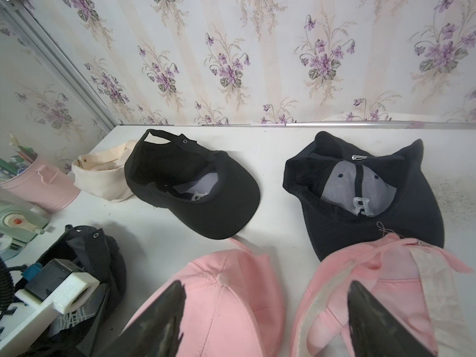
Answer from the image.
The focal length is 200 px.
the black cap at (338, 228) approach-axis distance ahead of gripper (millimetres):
181
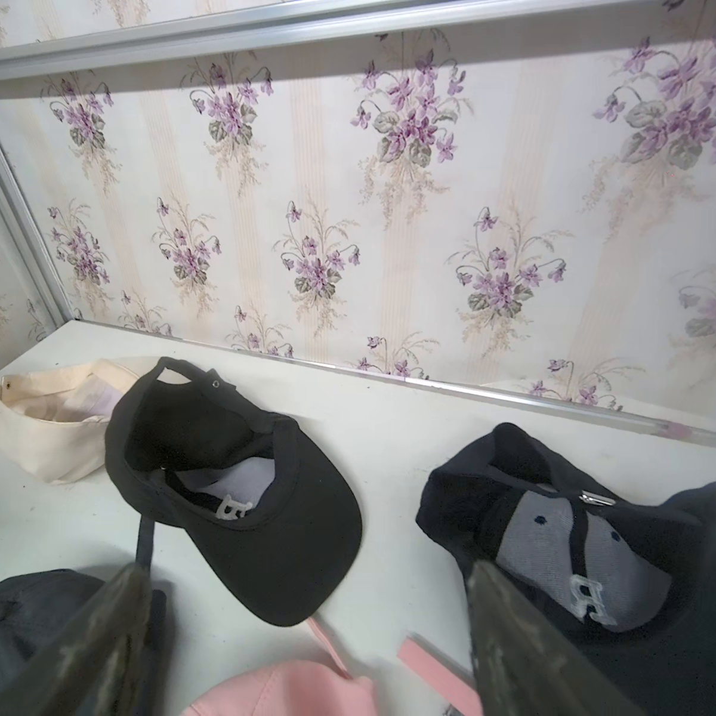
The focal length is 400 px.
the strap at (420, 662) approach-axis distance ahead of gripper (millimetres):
111
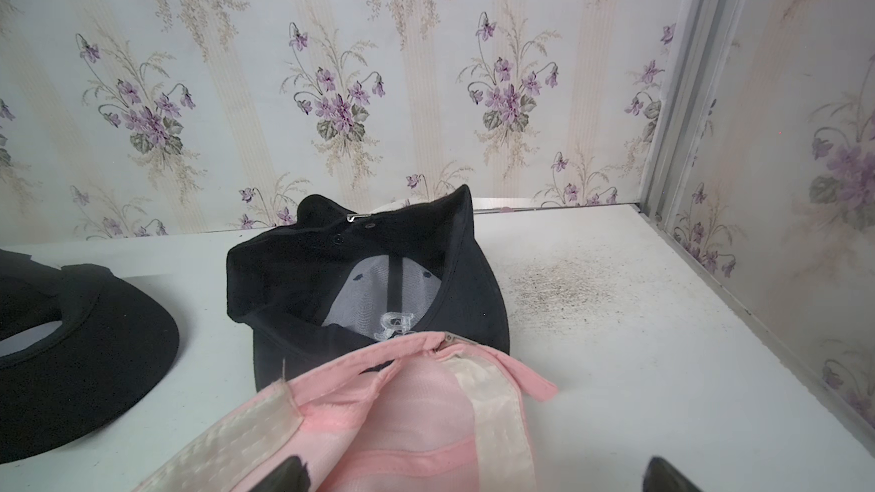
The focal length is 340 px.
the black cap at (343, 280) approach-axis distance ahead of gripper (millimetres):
221
